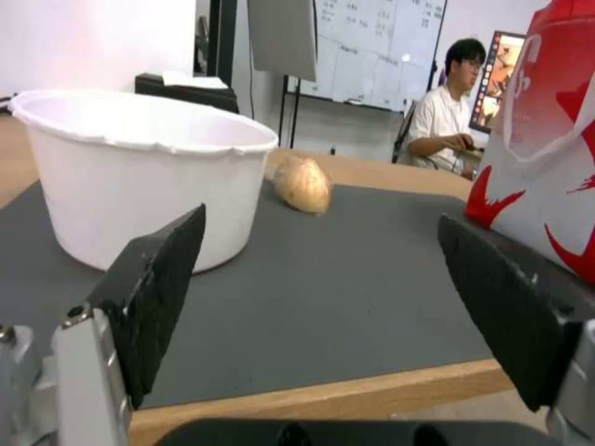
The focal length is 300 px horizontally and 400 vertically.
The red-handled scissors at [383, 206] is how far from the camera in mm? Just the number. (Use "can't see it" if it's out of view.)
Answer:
can't see it
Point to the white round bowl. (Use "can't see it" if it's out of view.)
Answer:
[143, 174]
